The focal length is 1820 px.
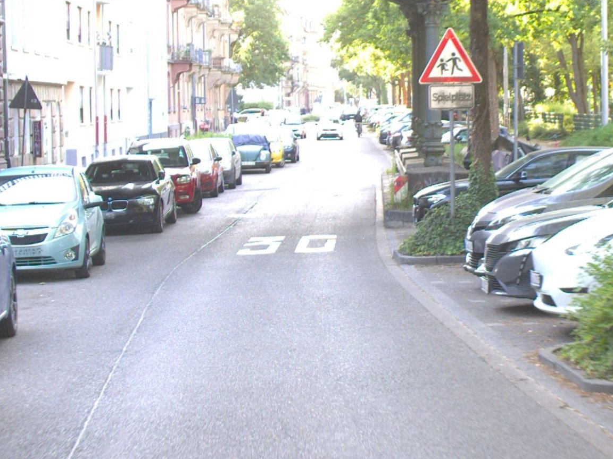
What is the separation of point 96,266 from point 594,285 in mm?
11603

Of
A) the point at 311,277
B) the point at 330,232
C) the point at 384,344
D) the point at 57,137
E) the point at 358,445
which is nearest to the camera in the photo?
the point at 358,445

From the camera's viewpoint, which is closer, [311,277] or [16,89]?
[311,277]

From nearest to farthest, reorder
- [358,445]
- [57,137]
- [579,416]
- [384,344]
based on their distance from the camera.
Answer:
[358,445] → [579,416] → [384,344] → [57,137]

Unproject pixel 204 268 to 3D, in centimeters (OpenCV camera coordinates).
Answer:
(-138, 52, 2475)

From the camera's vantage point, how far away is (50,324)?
17.9 m

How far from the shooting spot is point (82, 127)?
202 ft

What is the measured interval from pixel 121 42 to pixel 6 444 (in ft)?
194

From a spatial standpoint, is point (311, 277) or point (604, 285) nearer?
point (604, 285)

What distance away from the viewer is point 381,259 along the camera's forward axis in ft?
81.7

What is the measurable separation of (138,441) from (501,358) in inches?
167

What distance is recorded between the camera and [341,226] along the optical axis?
3265cm

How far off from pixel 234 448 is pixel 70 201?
15.1 meters

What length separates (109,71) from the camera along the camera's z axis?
6704cm

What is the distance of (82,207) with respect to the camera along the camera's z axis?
2441cm

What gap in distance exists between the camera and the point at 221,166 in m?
47.4

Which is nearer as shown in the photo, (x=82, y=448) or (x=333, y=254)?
(x=82, y=448)

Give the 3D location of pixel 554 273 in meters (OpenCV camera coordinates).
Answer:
(2.01, 0.36, 14.73)

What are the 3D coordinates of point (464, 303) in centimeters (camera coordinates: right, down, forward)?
(157, 73, 1809)

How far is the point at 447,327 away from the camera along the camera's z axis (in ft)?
53.0

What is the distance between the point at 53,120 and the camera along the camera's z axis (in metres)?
50.8

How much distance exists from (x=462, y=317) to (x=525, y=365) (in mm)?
3657

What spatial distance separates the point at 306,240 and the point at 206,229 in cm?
453
